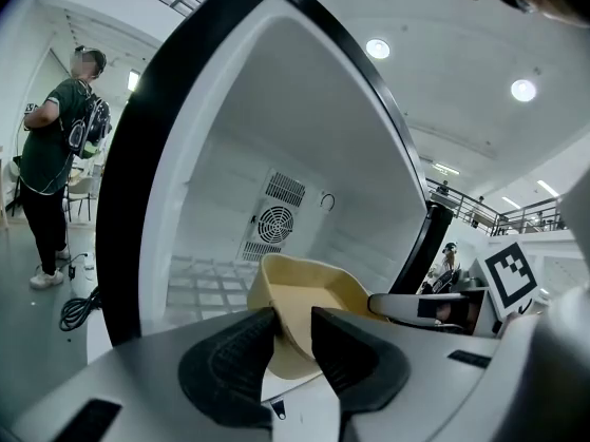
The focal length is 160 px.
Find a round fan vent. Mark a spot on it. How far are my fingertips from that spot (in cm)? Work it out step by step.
Where the fingertips would meet: pixel (304, 302), depth ≈ 11.0 cm
Round fan vent: pixel (274, 226), depth ≈ 31.9 cm
Ahead = object depth - fingertip depth = 31.9 - 11.0 = 20.9 cm
Right of the fingertips ≈ -4.5 cm
Down from the fingertips ≈ -5.9 cm
Total distance = √(ahead² + right² + down²) = √(20.9² + (-4.5)² + (-5.9)²) = 22.2 cm
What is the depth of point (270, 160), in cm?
27.9
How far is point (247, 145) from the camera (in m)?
0.245
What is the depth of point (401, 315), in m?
0.136
